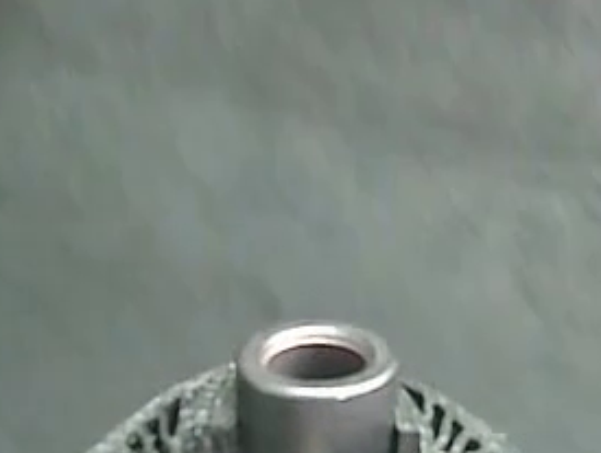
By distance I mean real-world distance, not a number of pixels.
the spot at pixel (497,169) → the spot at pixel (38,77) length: 0.121 m
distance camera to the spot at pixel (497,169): 0.266 m
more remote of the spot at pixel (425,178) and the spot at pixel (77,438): the spot at pixel (425,178)
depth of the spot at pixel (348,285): 0.248 m
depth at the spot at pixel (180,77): 0.256 m
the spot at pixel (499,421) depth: 0.245 m
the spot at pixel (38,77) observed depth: 0.248 m
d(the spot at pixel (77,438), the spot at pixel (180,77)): 0.093 m
